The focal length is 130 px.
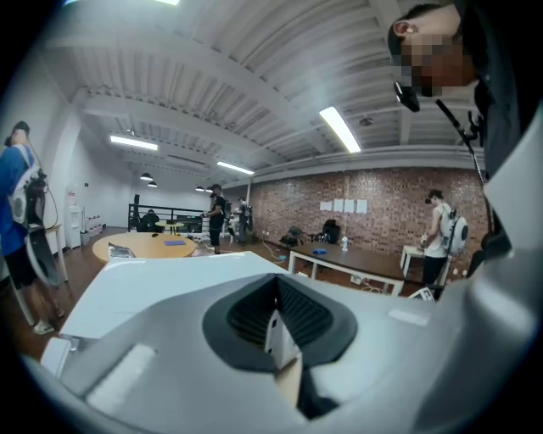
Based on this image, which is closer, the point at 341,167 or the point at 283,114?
the point at 283,114

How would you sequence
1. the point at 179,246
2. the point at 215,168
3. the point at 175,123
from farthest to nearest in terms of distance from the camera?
the point at 215,168 > the point at 175,123 > the point at 179,246

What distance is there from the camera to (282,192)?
3.954 meters

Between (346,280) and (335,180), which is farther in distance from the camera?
(335,180)

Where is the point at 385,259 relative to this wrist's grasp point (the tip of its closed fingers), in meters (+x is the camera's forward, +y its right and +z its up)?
(0.911, 1.176, -0.447)

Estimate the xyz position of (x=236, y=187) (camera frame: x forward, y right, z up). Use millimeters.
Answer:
(4976, -1398, 963)

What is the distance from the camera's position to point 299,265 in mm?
2518

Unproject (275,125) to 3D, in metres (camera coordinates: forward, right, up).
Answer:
(2.289, 0.082, 1.726)

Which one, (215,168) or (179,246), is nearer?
(179,246)

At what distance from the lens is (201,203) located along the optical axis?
14.969 ft

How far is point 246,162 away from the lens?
14.083 feet

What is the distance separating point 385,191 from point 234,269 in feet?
9.868

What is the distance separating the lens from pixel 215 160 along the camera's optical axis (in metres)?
3.980

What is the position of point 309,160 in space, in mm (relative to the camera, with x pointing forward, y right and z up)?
(2869, 905, 1223)

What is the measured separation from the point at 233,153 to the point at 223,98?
7.133ft

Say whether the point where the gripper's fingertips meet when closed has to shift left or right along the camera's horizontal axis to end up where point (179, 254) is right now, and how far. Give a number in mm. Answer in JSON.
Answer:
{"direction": "left", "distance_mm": 713}

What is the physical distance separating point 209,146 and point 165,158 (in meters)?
1.698

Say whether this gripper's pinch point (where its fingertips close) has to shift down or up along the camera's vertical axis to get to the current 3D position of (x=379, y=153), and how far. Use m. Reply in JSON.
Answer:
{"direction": "up", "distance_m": 1.151}

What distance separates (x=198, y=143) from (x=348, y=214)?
421.7cm

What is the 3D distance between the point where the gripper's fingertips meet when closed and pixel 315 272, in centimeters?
205.2

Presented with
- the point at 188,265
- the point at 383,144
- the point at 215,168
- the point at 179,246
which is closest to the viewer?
the point at 188,265

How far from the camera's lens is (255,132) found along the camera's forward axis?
101.24 inches

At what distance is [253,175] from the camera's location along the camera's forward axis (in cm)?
476.2

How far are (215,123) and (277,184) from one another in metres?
2.518

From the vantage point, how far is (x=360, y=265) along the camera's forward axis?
3.051ft

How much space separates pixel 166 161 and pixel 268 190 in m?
3.734

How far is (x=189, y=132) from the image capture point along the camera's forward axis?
6.576 ft
